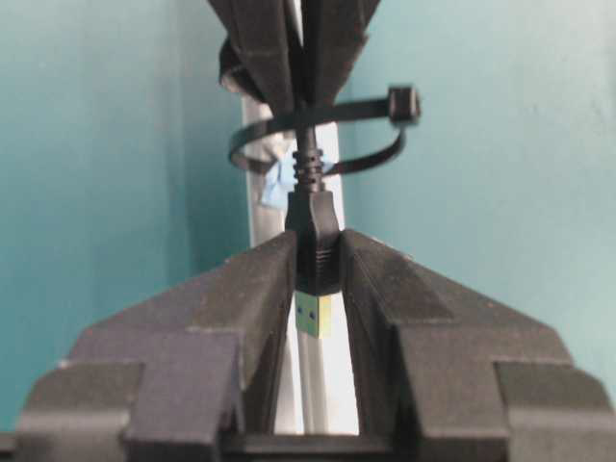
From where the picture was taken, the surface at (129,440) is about 6.3 cm away.
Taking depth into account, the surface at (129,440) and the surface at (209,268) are 15.1 cm apart.
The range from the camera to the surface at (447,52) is 22.8 cm.
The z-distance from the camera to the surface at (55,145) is 21.4 cm.
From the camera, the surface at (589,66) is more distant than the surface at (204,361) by 15.8 cm.
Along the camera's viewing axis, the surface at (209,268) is 21.3 cm out.
